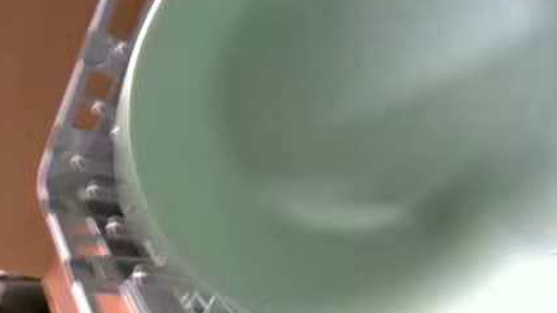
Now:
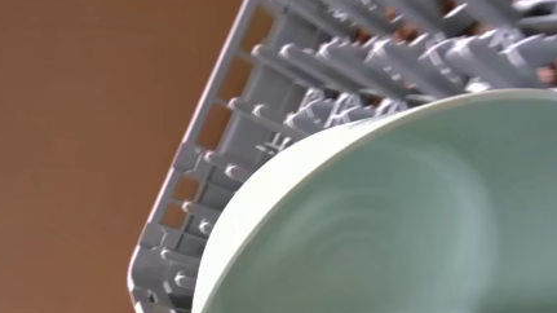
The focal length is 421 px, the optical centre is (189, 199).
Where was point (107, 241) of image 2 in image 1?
[16, 143]
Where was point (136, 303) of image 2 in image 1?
[48, 215]
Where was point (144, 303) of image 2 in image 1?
[57, 213]
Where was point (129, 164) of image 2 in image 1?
[33, 55]
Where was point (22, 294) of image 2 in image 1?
out of view
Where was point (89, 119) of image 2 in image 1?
out of view
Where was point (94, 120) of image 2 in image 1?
out of view
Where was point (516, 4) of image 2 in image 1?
out of view
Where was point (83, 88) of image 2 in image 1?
out of view
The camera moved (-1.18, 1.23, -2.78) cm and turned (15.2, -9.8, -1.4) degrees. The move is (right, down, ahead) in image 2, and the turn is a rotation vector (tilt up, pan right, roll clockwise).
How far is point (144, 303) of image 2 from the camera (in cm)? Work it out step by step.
Match in image 1: (57, 213)
Lens distortion: small
Without the rotation = (57, 213) rotated by (-15.2, 9.8, 1.4) degrees = (127, 324)
Parallax in y = 324 - 303 = 21 px
Pixels from centre = 324 - 199 = 125 px
Depth = (focal length × move down - pixels from centre × move ahead) / parallax = (421 × 1.23 - 125 × (-2.78)) / 21 = (517.83 - (-347.5)) / 21 = 865.33 / 21 = 41.2 cm
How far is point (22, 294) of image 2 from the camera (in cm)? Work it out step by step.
Match in image 1: out of view, so can't triangulate
Depth ≈ 59.3 cm
